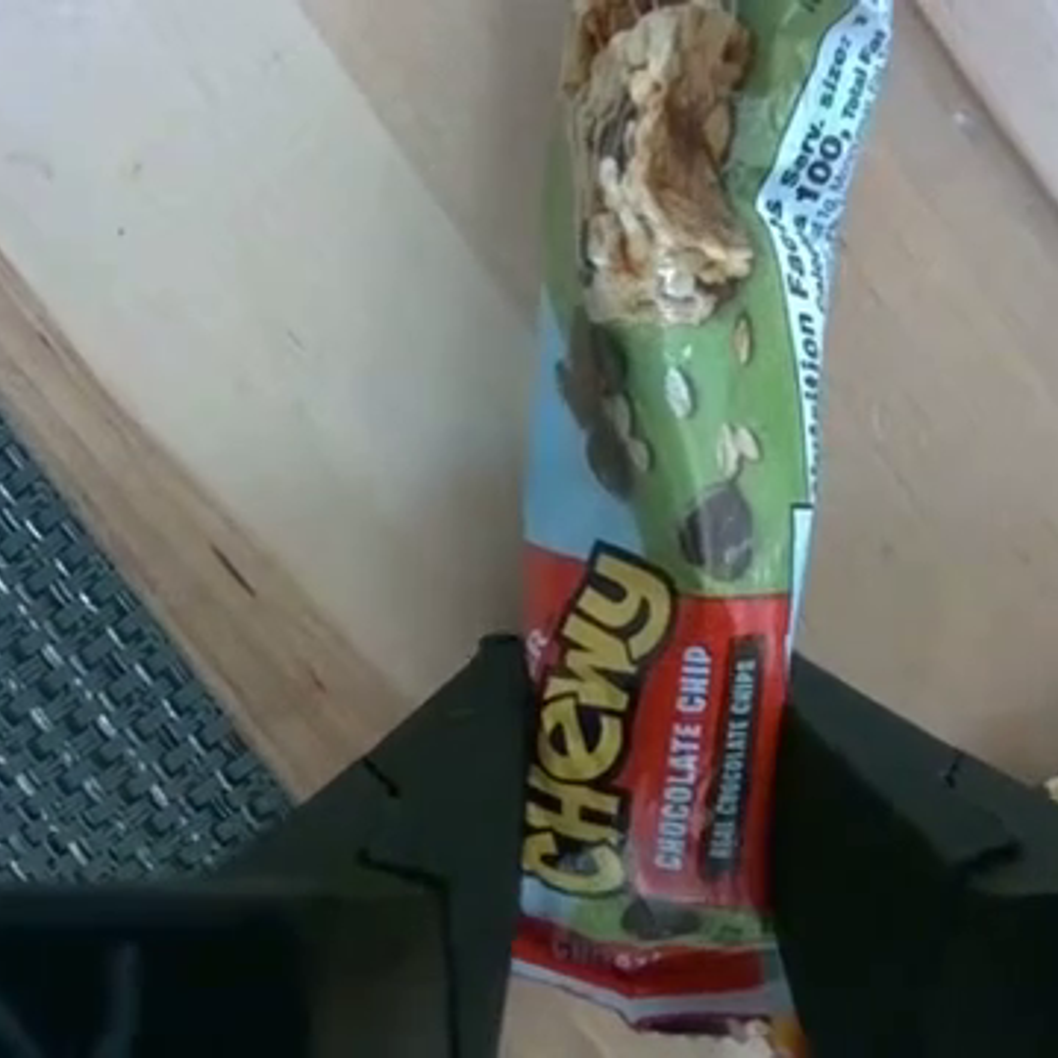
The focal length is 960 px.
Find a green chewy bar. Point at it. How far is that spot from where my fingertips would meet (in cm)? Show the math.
Where the fingertips would meet: at (653, 688), depth ≈ 10.9 cm
Green chewy bar: at (697, 383), depth ≈ 8.0 cm
Forward = object depth - fingertip depth = 8.0 - 10.9 = -2.9 cm
Right of the fingertips ≈ 0.1 cm
Down from the fingertips ≈ -3.0 cm
Straight-line distance = sqrt(forward^2 + right^2 + down^2) = sqrt((-2.9)^2 + 0.1^2 + (-3.0)^2) = 4.2 cm
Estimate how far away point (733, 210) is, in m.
0.083
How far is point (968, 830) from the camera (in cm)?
6.4
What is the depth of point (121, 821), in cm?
11.6
